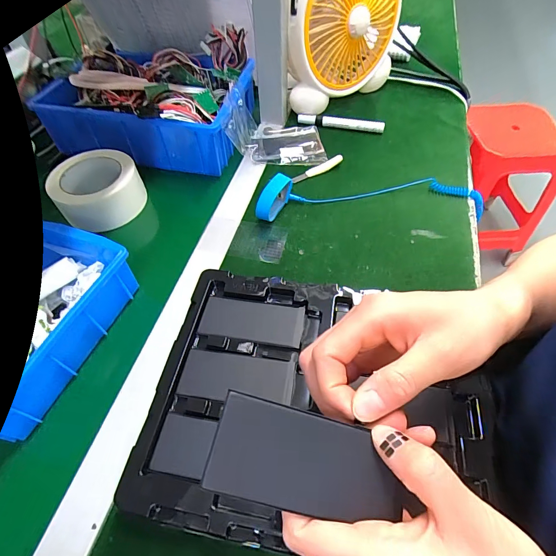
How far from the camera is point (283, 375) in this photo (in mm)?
300

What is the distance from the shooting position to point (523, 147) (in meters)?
1.044

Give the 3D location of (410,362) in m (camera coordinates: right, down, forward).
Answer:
(0.071, 0.046, 0.185)

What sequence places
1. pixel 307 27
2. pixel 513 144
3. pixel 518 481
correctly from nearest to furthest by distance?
pixel 518 481 → pixel 307 27 → pixel 513 144

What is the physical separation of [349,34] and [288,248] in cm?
36.0

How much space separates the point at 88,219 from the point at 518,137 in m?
1.202

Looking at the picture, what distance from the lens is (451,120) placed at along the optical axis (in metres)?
0.575

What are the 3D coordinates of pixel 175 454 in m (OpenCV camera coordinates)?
(-0.081, 0.139, 0.271)

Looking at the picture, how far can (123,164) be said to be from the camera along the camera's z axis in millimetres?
464

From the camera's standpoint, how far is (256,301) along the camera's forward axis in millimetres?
345

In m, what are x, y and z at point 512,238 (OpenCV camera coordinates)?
(0.823, -0.140, 1.203)

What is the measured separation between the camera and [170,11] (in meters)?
0.510

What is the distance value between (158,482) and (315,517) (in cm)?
14.8

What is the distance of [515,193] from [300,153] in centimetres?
126.9

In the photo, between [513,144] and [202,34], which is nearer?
[202,34]

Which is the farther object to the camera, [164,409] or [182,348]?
[182,348]

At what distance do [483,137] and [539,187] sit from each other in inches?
19.87

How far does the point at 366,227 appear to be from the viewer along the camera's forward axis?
445 millimetres

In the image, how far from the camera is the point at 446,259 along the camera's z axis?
1.347ft

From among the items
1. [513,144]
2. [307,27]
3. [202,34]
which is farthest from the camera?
[513,144]

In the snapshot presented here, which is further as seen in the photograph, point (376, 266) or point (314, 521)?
point (376, 266)

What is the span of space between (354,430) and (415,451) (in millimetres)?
30

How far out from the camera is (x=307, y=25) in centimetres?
48.7
